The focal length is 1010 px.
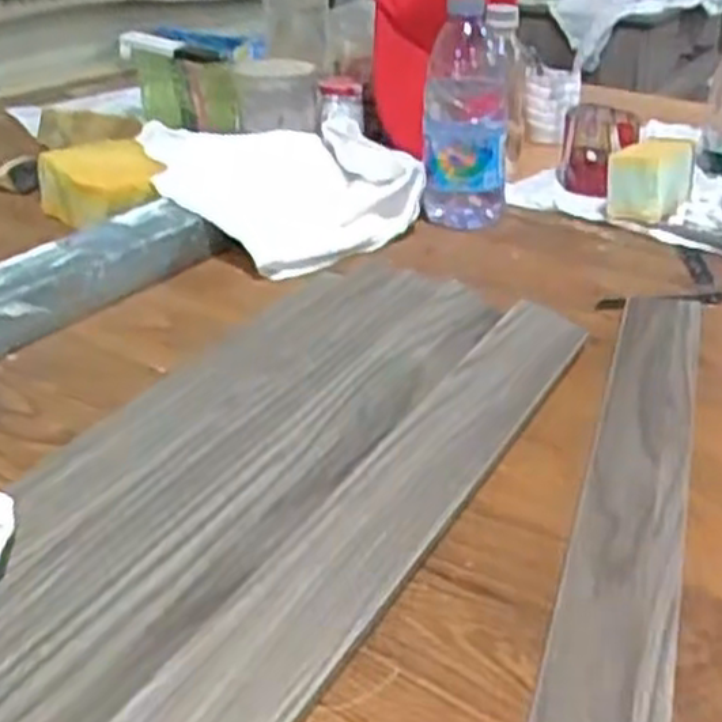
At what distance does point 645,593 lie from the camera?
439 millimetres

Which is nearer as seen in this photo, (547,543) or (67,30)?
(547,543)

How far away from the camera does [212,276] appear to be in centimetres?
78.8

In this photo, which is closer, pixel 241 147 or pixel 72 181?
pixel 72 181

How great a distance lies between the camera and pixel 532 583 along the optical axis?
0.467 metres

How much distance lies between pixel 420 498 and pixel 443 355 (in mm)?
148

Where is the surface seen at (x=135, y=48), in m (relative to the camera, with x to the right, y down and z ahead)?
(-0.242, -0.337, 1.086)

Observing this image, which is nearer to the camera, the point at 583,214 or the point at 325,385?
the point at 325,385

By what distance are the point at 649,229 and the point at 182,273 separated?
39.0 centimetres

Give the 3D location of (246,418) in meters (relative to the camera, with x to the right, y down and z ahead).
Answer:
(-0.059, 0.029, 0.547)

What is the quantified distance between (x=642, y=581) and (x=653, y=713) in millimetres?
78

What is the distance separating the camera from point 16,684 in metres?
0.393

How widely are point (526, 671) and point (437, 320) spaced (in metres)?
0.269

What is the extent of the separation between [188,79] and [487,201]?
40.5 centimetres

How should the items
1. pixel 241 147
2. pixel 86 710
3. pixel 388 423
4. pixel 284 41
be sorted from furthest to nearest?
1. pixel 284 41
2. pixel 241 147
3. pixel 388 423
4. pixel 86 710

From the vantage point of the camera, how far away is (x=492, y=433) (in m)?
0.550

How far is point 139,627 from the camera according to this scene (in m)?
0.422

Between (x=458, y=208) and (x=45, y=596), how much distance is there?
537mm

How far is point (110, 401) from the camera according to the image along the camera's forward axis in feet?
2.062

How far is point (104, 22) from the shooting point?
4.938 ft

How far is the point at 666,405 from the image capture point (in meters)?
0.573

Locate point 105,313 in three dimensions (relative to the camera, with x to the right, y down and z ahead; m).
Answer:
(-0.177, -0.035, 0.730)

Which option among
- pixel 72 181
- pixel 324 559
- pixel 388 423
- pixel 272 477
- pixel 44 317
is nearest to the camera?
pixel 324 559
